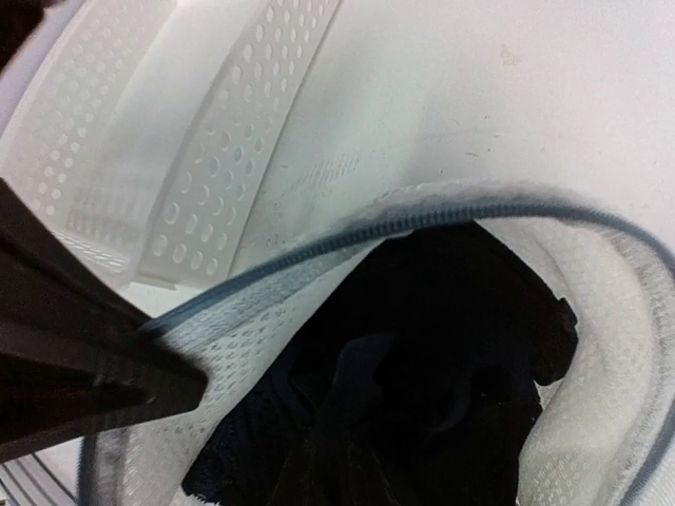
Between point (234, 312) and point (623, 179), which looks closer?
point (234, 312)

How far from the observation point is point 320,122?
222 mm

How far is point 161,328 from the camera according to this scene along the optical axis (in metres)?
0.075

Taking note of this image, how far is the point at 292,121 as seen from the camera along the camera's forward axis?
0.227 metres

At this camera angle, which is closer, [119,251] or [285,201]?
[285,201]

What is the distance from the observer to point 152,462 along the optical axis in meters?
0.091

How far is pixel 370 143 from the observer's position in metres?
0.210

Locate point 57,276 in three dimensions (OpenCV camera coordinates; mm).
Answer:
(-60, 5, 64)

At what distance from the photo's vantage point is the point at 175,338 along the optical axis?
0.077 m

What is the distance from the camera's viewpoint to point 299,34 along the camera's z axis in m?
0.201

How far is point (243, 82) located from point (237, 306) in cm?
13.3

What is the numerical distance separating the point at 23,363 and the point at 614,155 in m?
0.292

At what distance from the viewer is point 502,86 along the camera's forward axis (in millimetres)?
198

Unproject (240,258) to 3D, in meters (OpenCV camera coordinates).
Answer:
(-0.053, 0.003, 0.213)

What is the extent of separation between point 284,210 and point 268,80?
3.03 inches

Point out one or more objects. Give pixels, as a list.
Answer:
- black bra (454,317)
- bag (601,317)

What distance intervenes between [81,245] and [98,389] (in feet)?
0.768

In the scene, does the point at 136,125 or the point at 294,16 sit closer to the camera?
the point at 294,16
